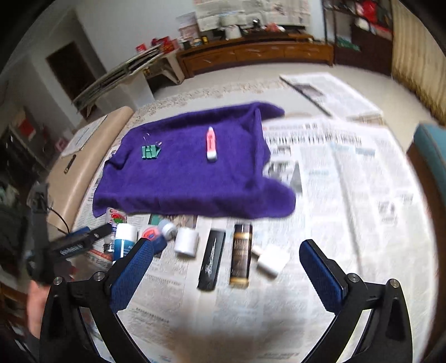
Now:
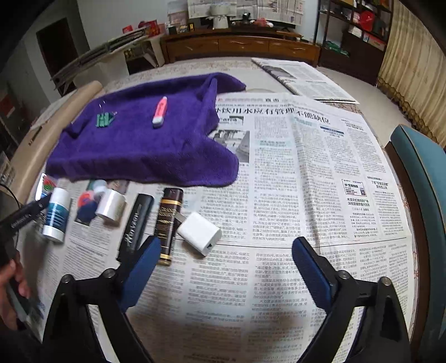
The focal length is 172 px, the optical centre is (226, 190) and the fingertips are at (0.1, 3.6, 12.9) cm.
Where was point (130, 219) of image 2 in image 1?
[206, 252]
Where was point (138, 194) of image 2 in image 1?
[211, 230]
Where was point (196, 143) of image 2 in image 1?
[262, 185]
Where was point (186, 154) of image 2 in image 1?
[255, 195]
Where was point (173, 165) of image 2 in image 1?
[243, 204]
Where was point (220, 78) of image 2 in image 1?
[262, 108]
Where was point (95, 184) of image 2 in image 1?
[162, 221]
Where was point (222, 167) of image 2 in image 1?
[283, 202]
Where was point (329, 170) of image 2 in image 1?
[365, 193]
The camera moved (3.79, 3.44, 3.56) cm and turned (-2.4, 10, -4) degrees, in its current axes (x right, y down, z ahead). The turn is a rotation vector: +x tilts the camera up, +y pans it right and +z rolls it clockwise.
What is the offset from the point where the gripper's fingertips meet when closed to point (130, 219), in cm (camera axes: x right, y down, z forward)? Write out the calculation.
Match in image 1: (206, 252)
Lens distortion: too large to triangulate
Depth by eye ~ 15.8 cm
Right of the camera ~ -10.1 cm
Down from the camera ~ 3.0 cm
Offset = (right, down, depth) - fingertips = (-10.1, 3.0, 15.8) - (0.1, 3.6, 12.9) = (-10.2, -0.6, 2.9) cm
If I closed now, would that point be between the fingertips? no
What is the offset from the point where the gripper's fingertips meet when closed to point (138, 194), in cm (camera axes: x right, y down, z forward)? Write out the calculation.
Match in image 1: (211, 230)
Lens distortion: too large to triangulate
Depth by eye ~ 17.3 cm
Right of the camera ~ -9.7 cm
Down from the camera ~ 0.4 cm
Offset = (right, down, depth) - fingertips = (-9.7, 0.4, 17.3) - (0.1, 3.6, 12.9) = (-9.8, -3.2, 4.4) cm
If I closed now, would that point be between the fingertips? no
